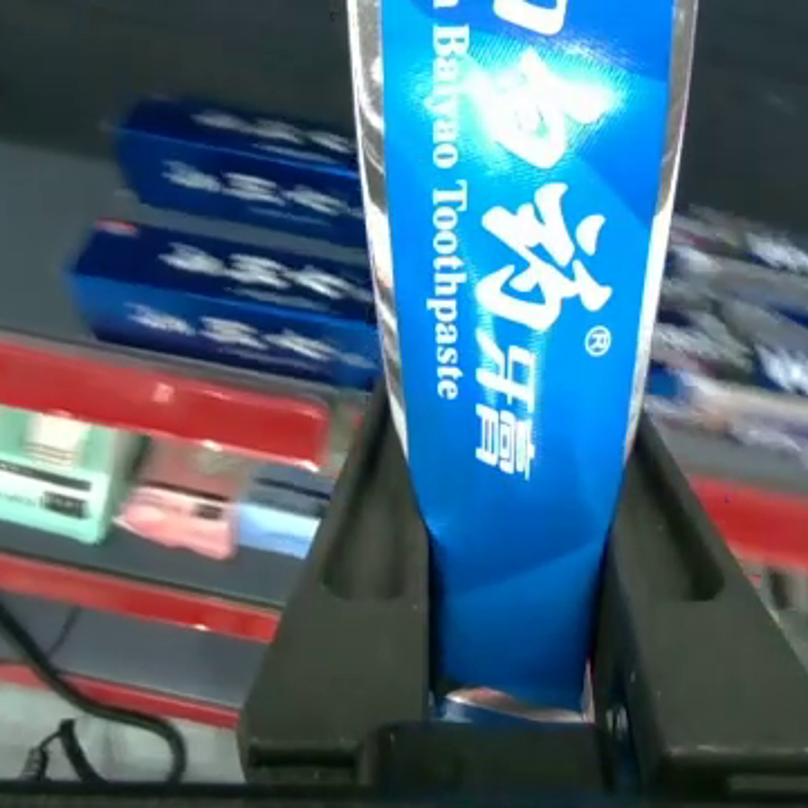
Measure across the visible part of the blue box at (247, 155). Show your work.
True size ≈ 6.0 cm
Opposite edges: (235, 218), (255, 114)
Size in the image = √((255 - 235)² + (218 - 114)²) = 106 px
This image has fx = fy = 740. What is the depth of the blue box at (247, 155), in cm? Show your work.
Distance from the camera = focal length × true size / size in the image = 740 × 6.0 / 106 = 41.9 cm
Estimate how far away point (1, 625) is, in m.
1.07
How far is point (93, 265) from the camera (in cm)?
35.3
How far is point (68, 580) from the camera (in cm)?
76.0
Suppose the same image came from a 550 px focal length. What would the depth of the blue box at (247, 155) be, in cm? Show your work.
Distance from the camera = focal length × true size / size in the image = 550 × 6.0 / 106 = 31.1 cm
